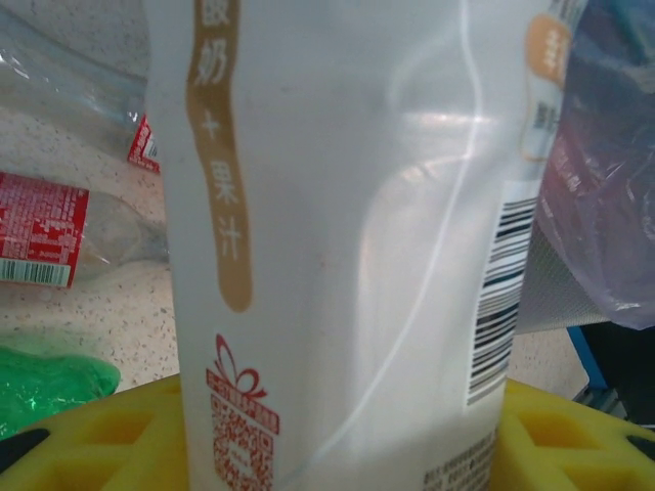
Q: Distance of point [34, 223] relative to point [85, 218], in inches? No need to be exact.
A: 1 inch
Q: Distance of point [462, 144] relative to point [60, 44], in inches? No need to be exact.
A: 15 inches
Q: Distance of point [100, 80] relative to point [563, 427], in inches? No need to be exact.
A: 12 inches
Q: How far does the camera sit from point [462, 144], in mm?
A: 48 millimeters
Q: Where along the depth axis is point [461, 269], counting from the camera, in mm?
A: 51 millimeters
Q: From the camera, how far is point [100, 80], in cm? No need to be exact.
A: 27 centimeters
